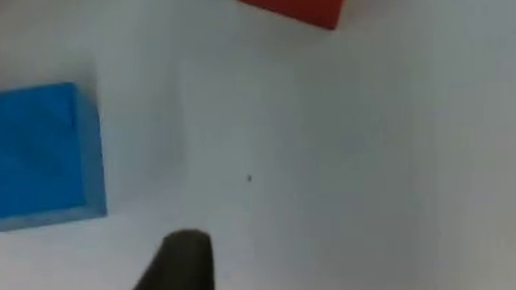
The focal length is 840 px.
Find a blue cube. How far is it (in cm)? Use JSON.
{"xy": [25, 147], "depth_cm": 32.8}
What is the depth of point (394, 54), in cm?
39.0
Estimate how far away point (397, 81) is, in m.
0.387
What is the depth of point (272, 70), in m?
0.389
